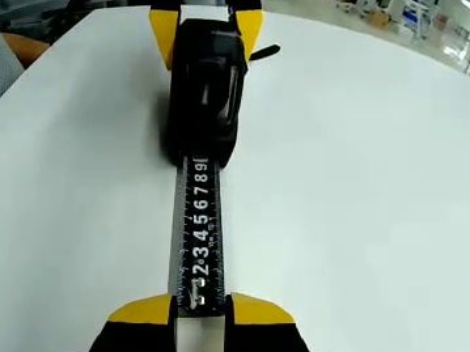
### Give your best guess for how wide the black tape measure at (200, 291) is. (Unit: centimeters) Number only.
2

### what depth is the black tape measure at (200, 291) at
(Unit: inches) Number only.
5

